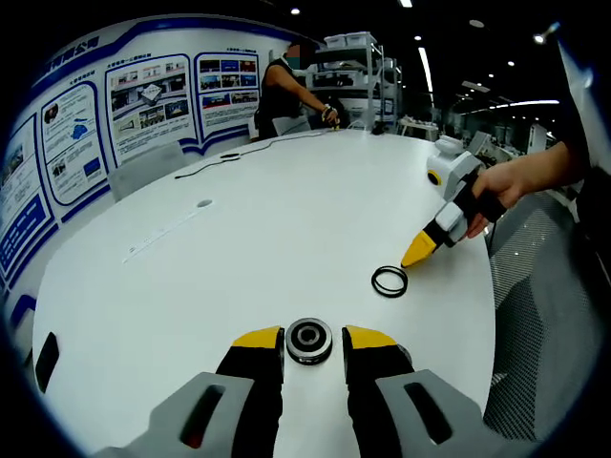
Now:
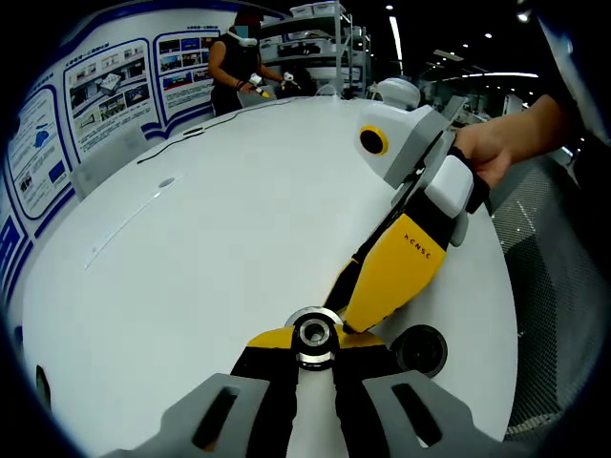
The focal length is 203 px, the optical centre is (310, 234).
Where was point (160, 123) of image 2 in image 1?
[197, 140]
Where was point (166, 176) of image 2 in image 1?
[204, 197]
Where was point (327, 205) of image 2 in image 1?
[341, 241]
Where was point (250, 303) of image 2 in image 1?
[268, 311]
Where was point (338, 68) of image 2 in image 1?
[370, 100]
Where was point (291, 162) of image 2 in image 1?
[316, 199]
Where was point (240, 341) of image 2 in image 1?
hidden
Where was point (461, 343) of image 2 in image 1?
[434, 363]
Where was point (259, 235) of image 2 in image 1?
[281, 260]
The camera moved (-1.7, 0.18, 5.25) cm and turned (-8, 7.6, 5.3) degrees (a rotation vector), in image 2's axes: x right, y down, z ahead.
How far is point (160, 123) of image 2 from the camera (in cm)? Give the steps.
Match in image 1: (197, 140)
Lens distortion: too large to triangulate
Depth ≈ 145.2 cm
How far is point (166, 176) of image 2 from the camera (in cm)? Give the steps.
Match in image 1: (204, 197)
Lens distortion: too large to triangulate
Depth ≈ 36.9 cm
